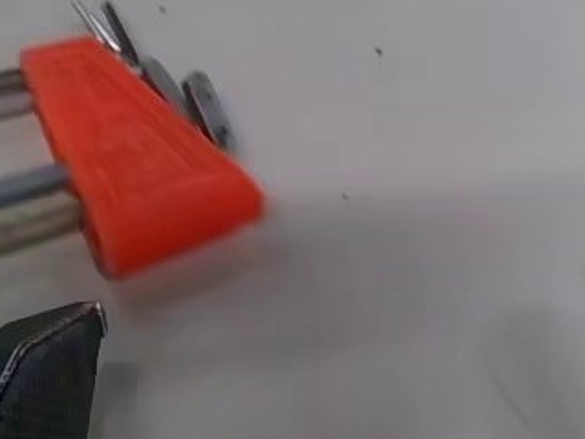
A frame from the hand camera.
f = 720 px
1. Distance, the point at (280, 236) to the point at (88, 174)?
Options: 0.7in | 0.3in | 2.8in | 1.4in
1.4in
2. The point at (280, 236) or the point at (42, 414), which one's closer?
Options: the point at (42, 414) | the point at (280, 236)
the point at (42, 414)
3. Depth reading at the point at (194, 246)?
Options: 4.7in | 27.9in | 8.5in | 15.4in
4.7in
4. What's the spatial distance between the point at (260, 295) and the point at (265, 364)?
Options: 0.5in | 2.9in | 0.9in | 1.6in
0.5in
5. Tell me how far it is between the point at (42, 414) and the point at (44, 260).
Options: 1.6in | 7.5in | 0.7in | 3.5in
1.6in
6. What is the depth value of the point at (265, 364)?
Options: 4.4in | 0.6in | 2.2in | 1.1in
4.4in
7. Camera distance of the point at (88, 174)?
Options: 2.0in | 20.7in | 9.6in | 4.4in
4.4in
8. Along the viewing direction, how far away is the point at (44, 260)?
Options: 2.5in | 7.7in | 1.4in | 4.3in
4.3in
